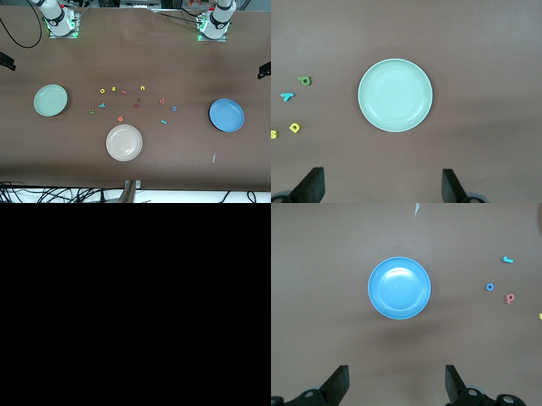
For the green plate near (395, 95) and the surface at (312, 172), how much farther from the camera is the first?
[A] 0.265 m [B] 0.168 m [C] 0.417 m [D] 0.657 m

C

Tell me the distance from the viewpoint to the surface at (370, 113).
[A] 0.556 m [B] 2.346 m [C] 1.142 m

A

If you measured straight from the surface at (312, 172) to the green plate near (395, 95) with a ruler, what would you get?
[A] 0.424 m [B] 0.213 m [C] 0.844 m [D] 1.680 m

A

